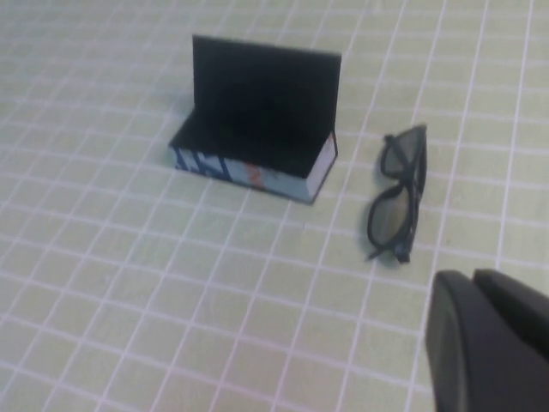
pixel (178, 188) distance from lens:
56.0 centimeters.
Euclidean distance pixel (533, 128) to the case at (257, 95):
26.7 centimeters.
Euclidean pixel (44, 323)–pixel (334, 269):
27.9 centimeters.
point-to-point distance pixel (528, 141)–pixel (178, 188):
35.1 centimeters.
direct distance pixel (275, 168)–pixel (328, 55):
11.3 centimeters.
